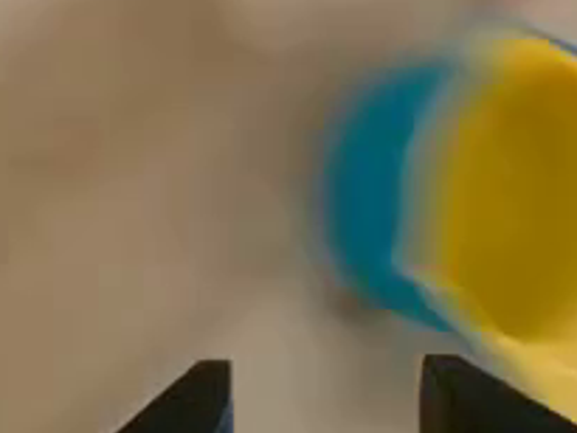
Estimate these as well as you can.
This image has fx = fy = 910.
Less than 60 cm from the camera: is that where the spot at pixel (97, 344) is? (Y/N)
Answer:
Y.
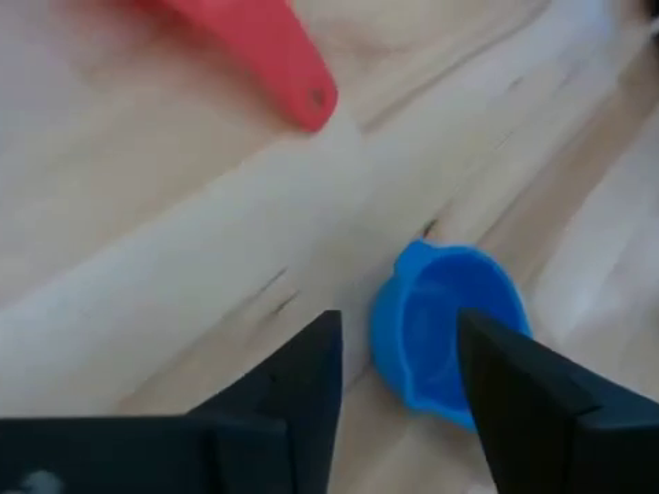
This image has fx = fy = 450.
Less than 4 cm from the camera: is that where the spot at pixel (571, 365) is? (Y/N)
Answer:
N.
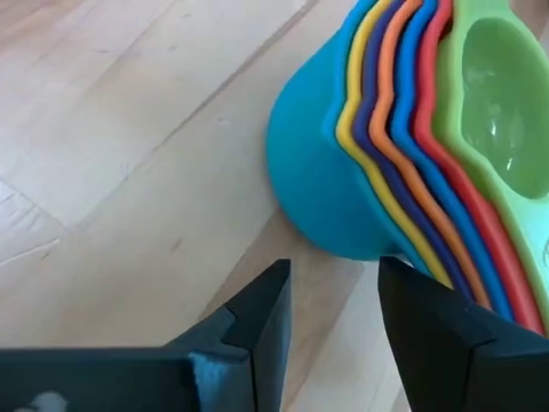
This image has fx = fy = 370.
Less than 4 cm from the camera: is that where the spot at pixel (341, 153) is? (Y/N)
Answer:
N.
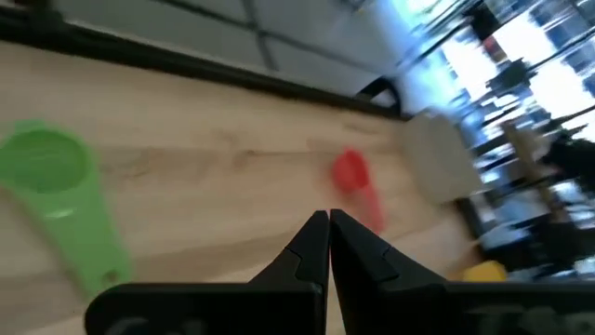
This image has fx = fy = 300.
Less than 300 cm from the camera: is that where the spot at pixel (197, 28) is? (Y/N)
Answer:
Y.
